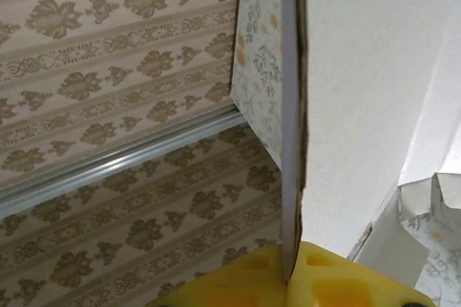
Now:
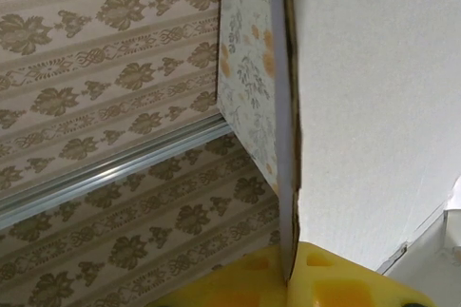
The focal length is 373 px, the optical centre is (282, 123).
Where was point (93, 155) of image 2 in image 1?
[112, 141]
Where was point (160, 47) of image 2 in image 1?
[180, 35]
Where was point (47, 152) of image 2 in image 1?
[69, 136]
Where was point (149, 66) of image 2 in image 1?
[169, 54]
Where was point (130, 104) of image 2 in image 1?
[149, 91]
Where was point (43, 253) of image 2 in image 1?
[63, 233]
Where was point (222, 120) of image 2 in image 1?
[236, 110]
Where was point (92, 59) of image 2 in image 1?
[117, 45]
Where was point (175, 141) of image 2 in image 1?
[189, 129]
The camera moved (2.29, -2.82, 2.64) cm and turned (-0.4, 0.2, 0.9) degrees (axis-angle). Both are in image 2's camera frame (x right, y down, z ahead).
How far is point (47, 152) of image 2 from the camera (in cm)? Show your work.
Match in image 1: (69, 136)
Lens distortion: small
Corrected for the turn = (69, 136) rotated by (0.4, -0.2, -0.9) degrees = (68, 137)
Shift in x = 68 - 47 = 21 px
Pixels from centre = 68 - 282 = -214 px
Depth = (focal length × move right - pixels from centre × move ahead) / shift = (373 × 2.29 - (-214) × 2.64) / 21 = (854.17 - (-564.96)) / 21 = 1419.13 / 21 = 67.6 cm
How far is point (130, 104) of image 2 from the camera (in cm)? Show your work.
Match in image 1: (149, 91)
Lens distortion: small
Corrected for the turn = (149, 91) rotated by (0.4, -0.2, -0.9) degrees = (147, 90)
Shift in x = 147 - 130 = 17 px
Pixels from centre = 147 - 282 = -135 px
Depth = (focal length × move right - pixels from centre × move ahead) / shift = (373 × 2.29 - (-135) × 2.64) / 17 = (854.17 - (-356.4)) / 17 = 1210.57 / 17 = 71.2 cm
